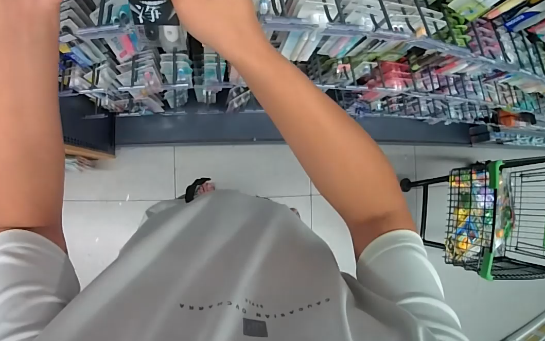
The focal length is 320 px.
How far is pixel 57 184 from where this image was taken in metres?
0.233

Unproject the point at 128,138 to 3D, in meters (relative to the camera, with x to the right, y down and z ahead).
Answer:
(-0.610, -0.140, 1.242)

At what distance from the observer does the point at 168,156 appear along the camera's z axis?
132.8 centimetres

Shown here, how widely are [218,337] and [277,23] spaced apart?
1.253 feet

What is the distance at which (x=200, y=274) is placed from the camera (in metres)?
0.261

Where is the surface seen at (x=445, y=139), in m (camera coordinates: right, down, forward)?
(0.947, -0.157, 1.518)

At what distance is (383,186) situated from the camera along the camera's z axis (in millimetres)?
305

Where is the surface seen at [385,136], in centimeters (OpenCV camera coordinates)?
(54.5, -15.8, 143.8)

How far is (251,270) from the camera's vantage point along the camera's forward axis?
27.9 cm

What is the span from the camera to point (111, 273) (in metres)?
0.233

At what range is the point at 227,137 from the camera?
137.1 cm

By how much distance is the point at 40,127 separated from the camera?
0.180 meters

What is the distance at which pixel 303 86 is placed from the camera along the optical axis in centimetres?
26.8
